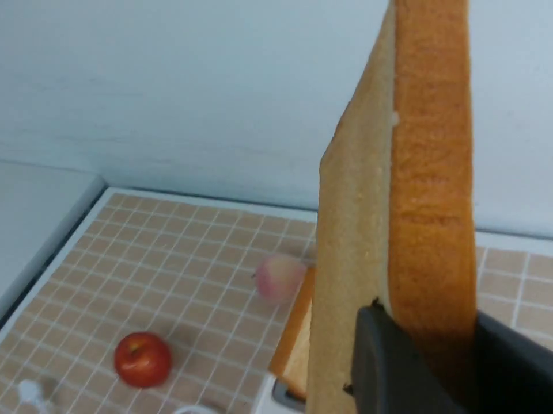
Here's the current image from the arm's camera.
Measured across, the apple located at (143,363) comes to 0.08 meters.
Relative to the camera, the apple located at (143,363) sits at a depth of 0.70 meters.
